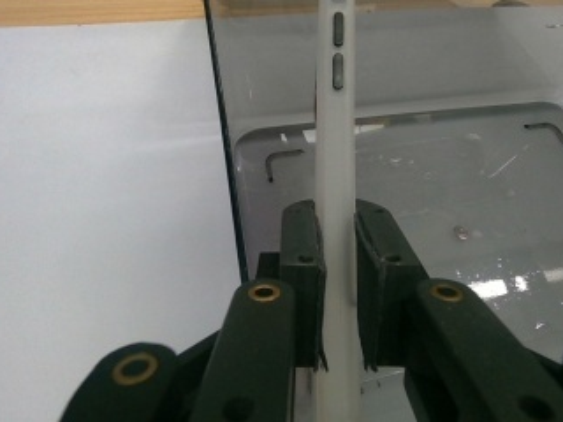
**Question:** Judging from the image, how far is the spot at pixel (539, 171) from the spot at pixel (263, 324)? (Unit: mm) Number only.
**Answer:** 224

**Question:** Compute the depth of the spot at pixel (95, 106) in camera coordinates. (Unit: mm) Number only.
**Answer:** 223

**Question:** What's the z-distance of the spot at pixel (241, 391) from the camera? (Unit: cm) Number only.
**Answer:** 5.0

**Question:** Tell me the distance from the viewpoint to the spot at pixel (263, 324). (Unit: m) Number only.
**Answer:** 0.064

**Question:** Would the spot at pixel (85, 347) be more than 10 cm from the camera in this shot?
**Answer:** Yes

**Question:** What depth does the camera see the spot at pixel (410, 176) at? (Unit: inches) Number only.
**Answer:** 8.3

